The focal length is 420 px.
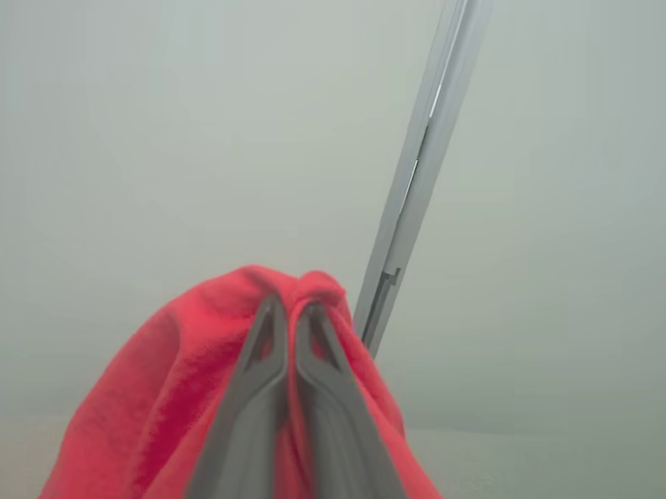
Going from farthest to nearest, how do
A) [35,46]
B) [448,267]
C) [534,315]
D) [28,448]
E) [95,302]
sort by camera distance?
[534,315]
[448,267]
[95,302]
[35,46]
[28,448]

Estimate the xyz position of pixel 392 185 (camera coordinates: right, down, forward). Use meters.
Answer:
(0.094, -0.103, 0.691)

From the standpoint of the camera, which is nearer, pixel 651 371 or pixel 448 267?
pixel 448 267

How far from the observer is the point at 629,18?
69.1 centimetres

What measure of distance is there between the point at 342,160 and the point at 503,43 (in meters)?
0.303

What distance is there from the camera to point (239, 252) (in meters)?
0.664

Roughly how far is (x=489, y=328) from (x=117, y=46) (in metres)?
0.789

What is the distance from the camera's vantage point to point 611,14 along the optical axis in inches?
26.89

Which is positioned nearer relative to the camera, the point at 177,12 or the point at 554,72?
the point at 177,12

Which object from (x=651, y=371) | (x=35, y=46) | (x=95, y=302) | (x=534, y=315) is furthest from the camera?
(x=651, y=371)

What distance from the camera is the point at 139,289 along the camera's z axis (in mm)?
647

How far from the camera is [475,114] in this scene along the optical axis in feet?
2.263

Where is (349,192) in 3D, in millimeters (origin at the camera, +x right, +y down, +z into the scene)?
(24, -89, 676)

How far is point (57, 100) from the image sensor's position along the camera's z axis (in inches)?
20.78

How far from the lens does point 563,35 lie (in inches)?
26.66

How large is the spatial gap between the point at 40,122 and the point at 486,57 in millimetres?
655

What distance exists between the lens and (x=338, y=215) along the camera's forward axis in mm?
685

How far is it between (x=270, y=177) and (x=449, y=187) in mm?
303

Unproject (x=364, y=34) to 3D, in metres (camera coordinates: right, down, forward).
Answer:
(0.044, -0.306, 0.600)

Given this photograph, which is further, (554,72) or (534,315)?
(534,315)

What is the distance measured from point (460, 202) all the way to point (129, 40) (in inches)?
22.08

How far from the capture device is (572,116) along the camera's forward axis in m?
0.729

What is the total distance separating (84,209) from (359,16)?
483mm
